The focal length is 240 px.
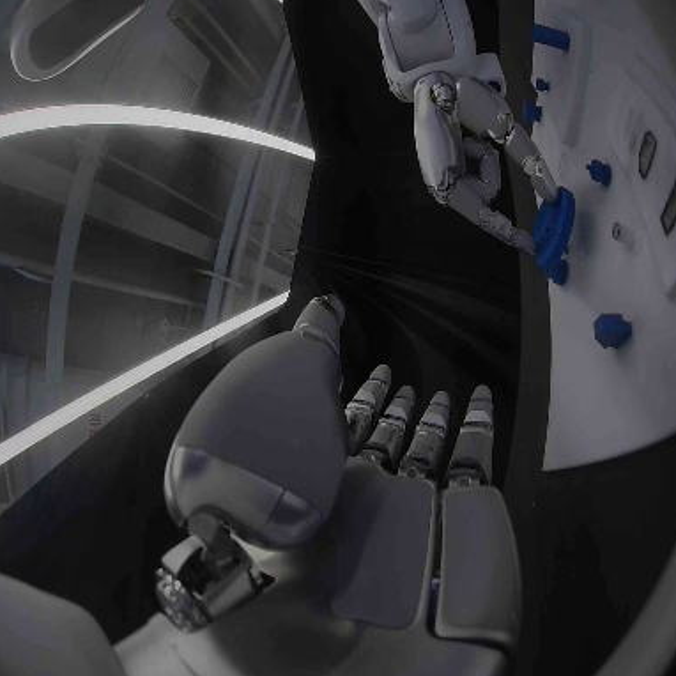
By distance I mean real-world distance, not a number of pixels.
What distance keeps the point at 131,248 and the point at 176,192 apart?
0.57 meters

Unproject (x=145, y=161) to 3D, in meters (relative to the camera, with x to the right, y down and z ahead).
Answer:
(-1.541, -1.133, 1.357)

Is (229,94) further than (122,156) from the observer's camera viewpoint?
Yes

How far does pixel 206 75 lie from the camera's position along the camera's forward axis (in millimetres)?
1443

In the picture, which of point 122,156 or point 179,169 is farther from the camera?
point 179,169

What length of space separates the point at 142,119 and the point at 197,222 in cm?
115.2

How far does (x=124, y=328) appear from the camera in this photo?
1.60 m

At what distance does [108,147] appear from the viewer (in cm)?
104.3

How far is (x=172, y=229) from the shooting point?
5.404ft

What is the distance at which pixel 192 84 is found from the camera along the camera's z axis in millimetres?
1372

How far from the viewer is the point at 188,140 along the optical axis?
63.62 inches

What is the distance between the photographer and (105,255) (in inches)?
49.55

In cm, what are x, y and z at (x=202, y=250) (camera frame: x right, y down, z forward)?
(-123.3, -63.4, 194.2)

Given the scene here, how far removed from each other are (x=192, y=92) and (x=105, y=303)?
164.2cm

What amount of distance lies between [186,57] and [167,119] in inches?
39.29

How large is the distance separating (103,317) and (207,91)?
1.87 metres

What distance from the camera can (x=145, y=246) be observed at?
1543 millimetres

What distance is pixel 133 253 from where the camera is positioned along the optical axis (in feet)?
4.80

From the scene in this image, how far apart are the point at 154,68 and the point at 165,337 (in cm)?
186.5

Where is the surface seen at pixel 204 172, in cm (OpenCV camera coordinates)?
(-124.1, -124.4, 184.6)
